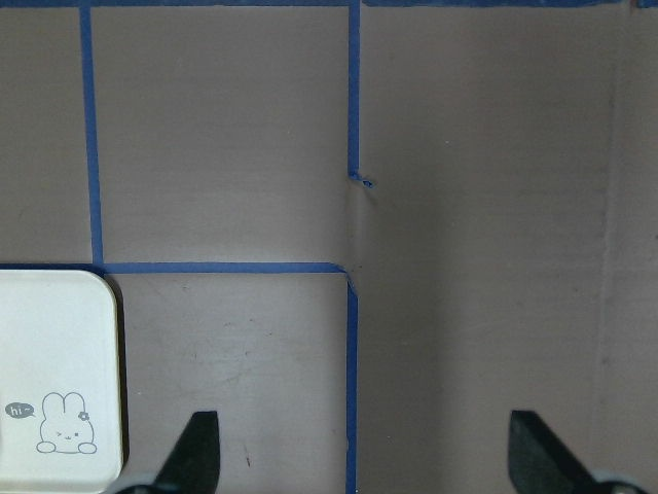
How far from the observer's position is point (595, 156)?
44.0 centimetres

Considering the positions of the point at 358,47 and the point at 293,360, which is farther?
the point at 293,360

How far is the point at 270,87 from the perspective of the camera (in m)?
0.432

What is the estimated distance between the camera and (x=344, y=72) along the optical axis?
43.1 cm

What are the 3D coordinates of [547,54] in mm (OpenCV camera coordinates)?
(195, -176, 429)

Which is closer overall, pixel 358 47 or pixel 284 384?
pixel 358 47

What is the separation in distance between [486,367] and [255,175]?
0.288 meters

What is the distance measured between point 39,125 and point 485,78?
0.409 meters

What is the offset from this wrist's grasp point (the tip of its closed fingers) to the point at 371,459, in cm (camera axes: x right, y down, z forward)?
(2.7, 15.1, 31.3)

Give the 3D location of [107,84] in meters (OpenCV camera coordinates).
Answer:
(-0.203, -0.149, 0.432)

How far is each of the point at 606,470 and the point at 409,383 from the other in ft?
0.719

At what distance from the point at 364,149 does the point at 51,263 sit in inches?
12.34

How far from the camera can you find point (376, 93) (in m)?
0.433

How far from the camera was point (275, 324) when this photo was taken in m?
0.458

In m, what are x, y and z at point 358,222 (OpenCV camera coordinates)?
(0.025, -0.024, 0.446)

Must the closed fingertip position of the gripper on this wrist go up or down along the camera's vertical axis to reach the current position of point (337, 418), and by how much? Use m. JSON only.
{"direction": "down", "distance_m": 0.109}

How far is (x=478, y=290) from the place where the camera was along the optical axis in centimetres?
45.4

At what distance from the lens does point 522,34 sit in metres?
0.427

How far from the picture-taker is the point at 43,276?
45.0 centimetres

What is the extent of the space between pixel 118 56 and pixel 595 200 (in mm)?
457

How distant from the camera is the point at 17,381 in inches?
18.18

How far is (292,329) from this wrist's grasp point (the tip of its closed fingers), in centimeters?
30.3

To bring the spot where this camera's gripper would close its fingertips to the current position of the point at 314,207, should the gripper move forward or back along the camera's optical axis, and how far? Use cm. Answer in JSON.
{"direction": "forward", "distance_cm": 28.4}

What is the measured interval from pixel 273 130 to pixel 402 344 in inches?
9.27
